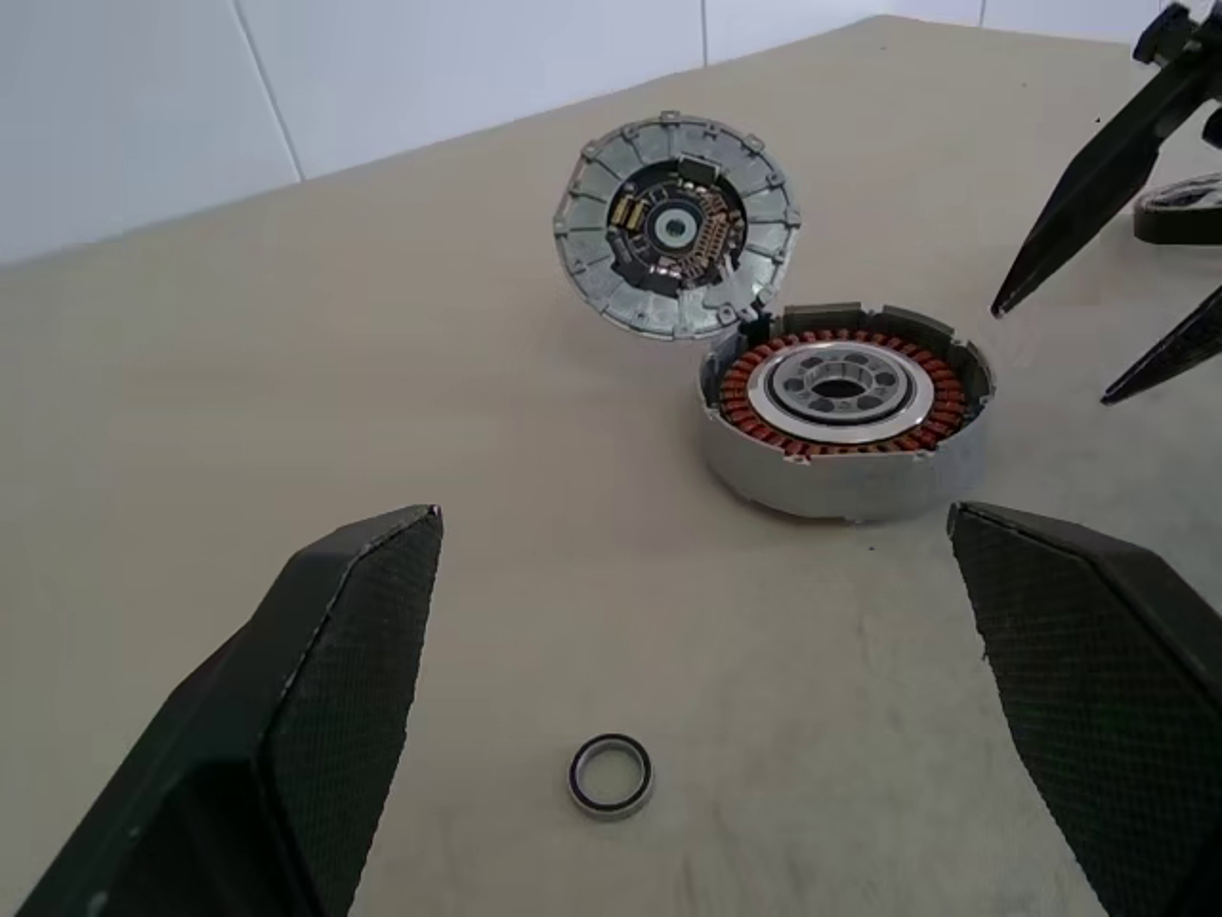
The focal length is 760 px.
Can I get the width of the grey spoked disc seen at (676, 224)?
85 mm
